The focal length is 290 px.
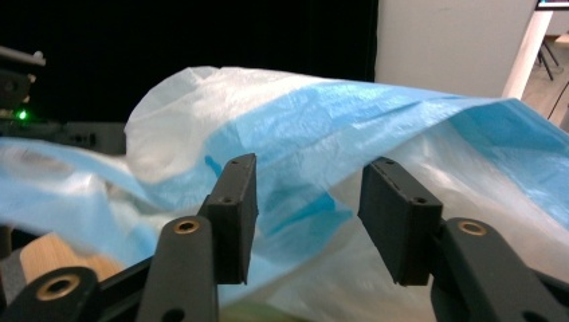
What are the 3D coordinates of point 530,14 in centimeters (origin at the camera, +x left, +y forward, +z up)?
(-110.5, 130.0, 65.6)

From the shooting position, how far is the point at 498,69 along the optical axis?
145.0 cm

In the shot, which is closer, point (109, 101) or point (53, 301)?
point (53, 301)

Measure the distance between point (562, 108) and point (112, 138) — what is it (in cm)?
319.6

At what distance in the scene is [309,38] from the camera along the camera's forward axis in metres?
1.50

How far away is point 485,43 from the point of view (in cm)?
144.9

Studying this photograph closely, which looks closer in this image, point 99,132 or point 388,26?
point 99,132

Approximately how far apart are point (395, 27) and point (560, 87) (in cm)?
220.2

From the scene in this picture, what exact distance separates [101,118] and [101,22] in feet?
1.12

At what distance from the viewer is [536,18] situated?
139.5 centimetres

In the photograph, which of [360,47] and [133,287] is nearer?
[133,287]

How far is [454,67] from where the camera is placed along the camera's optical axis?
1.58m

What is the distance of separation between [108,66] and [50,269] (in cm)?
89.0

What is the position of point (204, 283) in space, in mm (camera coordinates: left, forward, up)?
(15, 55, -23)

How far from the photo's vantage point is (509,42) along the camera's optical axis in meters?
1.38

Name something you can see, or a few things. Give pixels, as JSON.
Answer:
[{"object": "bag", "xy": [322, 128]}]

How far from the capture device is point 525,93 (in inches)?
105.38

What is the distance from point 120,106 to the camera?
1131 millimetres
